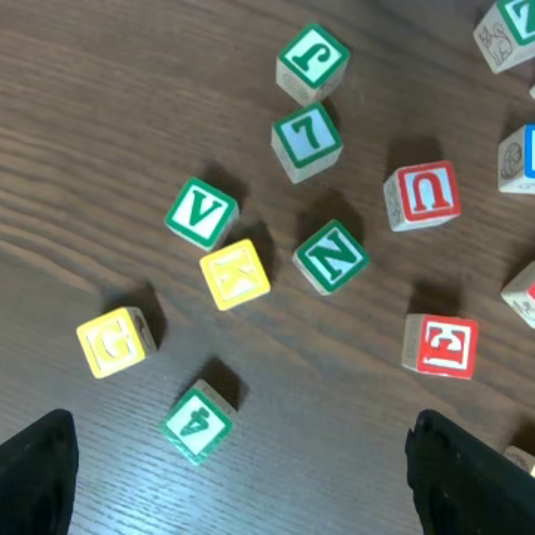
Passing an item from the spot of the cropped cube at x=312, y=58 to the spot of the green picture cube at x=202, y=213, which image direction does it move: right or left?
left
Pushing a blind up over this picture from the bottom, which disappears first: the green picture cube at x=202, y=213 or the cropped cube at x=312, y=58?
the green picture cube
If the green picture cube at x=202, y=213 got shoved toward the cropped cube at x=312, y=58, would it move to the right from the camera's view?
yes
